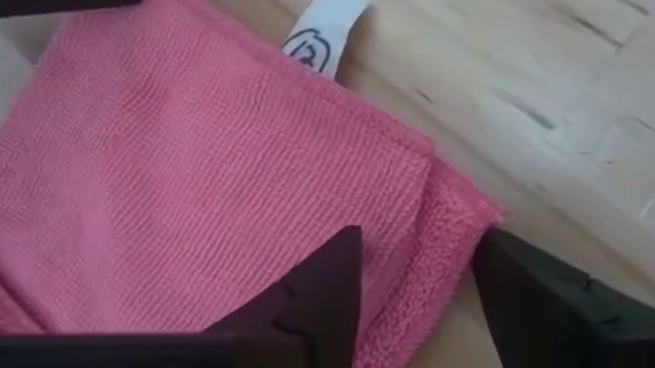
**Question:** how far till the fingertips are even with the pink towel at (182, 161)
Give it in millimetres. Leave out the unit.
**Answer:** 25

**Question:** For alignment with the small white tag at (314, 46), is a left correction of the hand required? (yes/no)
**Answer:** Yes

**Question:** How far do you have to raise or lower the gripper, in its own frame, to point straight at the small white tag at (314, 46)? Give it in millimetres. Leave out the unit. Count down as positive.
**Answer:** -44

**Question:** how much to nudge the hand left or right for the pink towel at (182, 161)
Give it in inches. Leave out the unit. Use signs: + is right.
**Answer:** -2.7

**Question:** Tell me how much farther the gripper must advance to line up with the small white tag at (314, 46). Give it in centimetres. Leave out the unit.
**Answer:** 2.9

